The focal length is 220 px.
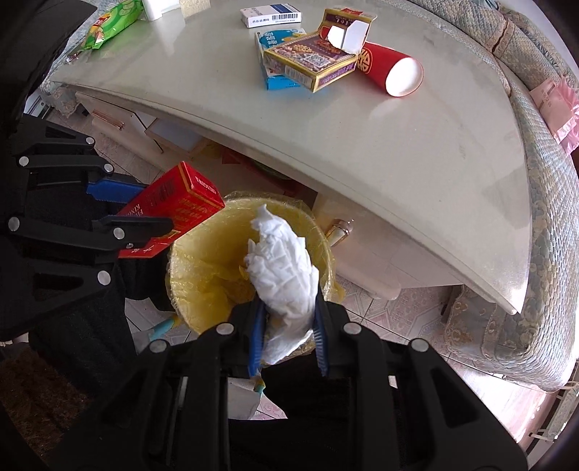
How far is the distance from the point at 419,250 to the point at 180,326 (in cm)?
61.7

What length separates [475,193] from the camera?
0.164 metres

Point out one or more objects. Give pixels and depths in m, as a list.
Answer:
- yellow-lined bin (214, 259): 0.422 m
- blue box (274, 78): 0.169 m
- red paper cup (391, 73): 0.157 m
- opened purple-and-gold box (315, 61): 0.143 m
- tabletop (398, 152): 0.169 m
- crumpled white tissue (282, 275): 0.088 m

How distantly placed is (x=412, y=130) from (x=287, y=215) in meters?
0.213

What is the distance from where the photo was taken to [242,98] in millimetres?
178

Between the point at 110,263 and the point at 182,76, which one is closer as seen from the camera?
the point at 110,263

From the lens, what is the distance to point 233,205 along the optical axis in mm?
339

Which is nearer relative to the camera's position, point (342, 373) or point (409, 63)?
point (342, 373)

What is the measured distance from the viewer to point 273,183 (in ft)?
1.537

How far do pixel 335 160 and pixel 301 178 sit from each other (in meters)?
0.032

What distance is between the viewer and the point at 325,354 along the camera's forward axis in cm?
6.8

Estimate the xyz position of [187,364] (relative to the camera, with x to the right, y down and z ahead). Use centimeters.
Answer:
(-3.5, 4.5, 6.1)

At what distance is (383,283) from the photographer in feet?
1.569

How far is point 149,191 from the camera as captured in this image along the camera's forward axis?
0.127 meters

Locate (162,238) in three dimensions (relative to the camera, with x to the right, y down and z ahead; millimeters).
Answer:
(-96, 5, 150)

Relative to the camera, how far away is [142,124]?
452 millimetres

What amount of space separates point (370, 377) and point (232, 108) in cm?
21.2

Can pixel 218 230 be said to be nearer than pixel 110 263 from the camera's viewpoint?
No
